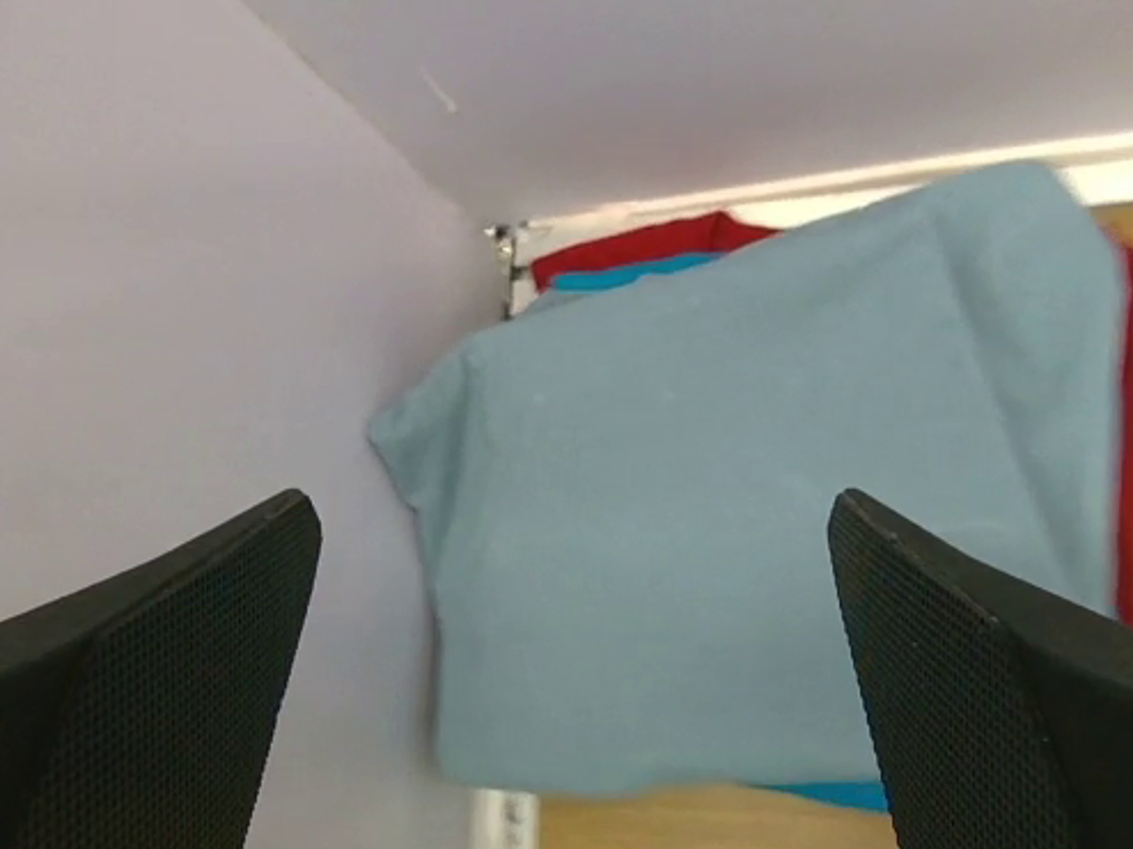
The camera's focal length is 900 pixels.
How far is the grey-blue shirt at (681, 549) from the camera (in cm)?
36.0
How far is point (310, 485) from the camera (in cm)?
34.4
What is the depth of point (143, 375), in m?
0.272
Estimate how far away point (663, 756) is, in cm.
34.3
